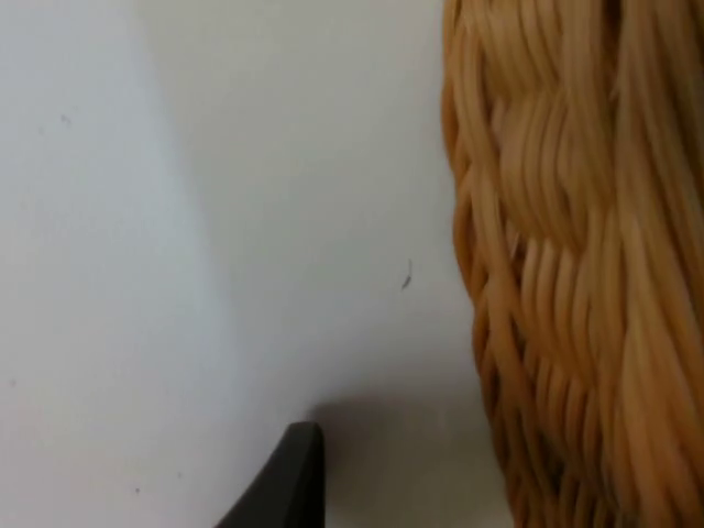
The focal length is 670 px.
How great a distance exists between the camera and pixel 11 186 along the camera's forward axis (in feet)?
0.325

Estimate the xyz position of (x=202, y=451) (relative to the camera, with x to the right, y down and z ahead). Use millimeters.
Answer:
(-27, 31, 121)

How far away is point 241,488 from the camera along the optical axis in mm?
126

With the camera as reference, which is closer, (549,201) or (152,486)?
(549,201)

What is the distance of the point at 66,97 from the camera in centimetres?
10.1

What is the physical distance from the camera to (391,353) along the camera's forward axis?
0.394 ft

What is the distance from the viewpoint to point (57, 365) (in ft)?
0.349

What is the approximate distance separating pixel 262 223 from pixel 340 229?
0.52 inches

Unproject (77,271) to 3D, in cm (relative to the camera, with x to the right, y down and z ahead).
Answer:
(-4.3, -0.1, 10.6)

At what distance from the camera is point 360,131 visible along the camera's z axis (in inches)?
4.36

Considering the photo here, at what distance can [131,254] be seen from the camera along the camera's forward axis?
110 millimetres

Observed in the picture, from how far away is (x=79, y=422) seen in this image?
110mm

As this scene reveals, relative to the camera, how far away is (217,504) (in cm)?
12.4

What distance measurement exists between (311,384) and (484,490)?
3.8 centimetres

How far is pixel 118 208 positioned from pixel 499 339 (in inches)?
2.54

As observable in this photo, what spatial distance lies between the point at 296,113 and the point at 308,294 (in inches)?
1.19

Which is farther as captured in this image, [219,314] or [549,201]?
[219,314]

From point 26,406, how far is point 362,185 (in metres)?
0.063

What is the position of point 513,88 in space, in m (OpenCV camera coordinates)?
(0.022, -0.027, 0.096)

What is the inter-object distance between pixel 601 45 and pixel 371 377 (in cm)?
6.5
